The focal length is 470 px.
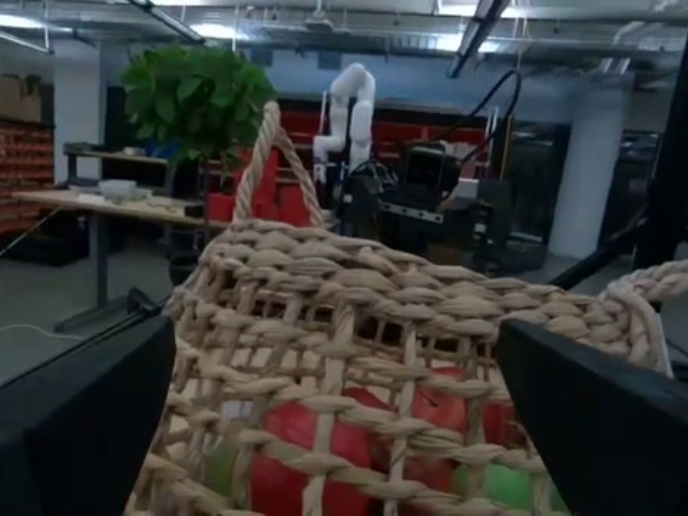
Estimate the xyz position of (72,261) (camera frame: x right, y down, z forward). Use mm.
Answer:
(-2548, 33, 4130)

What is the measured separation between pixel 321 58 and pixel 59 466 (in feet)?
17.188

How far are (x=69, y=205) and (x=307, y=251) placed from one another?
289.1 cm

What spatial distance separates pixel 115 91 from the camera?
16.187ft

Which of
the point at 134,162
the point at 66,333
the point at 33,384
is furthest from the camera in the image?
the point at 134,162

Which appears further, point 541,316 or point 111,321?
point 111,321

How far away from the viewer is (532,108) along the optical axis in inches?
188.90

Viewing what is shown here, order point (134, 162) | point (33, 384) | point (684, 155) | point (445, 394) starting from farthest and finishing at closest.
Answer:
1. point (134, 162)
2. point (684, 155)
3. point (445, 394)
4. point (33, 384)

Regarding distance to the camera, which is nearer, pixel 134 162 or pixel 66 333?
pixel 66 333

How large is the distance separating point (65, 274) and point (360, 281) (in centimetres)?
434.4

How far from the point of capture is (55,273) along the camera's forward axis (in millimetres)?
3808

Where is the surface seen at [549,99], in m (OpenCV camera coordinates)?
(2.030, -1.574, 4.785)

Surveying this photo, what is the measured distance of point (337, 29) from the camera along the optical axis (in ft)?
15.303

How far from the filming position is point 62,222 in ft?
13.522

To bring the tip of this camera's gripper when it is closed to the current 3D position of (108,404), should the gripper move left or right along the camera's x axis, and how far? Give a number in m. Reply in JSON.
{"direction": "left", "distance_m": 0.039}

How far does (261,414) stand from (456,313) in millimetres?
84

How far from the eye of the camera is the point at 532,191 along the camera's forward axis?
4.820 meters

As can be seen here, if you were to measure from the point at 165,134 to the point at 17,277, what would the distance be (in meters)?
3.841

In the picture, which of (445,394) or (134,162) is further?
(134,162)

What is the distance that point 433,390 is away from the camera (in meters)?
0.169

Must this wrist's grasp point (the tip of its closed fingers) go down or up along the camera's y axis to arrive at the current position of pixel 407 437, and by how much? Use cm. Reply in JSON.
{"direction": "down", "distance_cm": 4.3}

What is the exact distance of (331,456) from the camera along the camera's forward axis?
15.8 cm

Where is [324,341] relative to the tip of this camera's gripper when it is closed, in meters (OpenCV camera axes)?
(-0.008, 0.012, 0.068)

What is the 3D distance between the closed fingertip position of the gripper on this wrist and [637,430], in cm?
5.7

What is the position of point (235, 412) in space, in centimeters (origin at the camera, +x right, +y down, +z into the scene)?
(-4.3, 6.1, 17.9)

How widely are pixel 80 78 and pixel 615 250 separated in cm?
569.2

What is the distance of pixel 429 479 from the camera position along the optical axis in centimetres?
16.3
